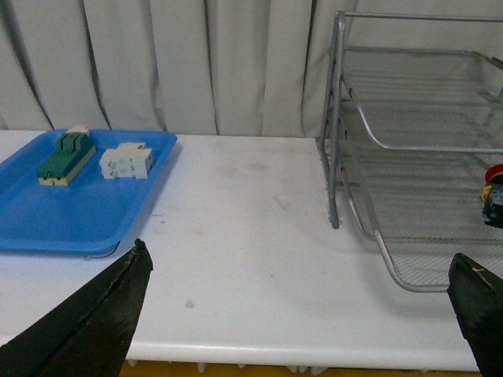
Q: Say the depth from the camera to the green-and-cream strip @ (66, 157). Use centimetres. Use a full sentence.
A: The green-and-cream strip @ (66, 157) is at a depth of 62.4 cm.
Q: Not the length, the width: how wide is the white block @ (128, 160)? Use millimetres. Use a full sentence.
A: To fit around the white block @ (128, 160), the fingers should spread 86 mm.
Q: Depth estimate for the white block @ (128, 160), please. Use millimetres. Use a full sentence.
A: Looking through the camera, the white block @ (128, 160) is about 601 mm away.
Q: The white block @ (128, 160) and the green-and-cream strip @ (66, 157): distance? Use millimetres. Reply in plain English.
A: Straight-line distance, the white block @ (128, 160) to the green-and-cream strip @ (66, 157): 117 mm.
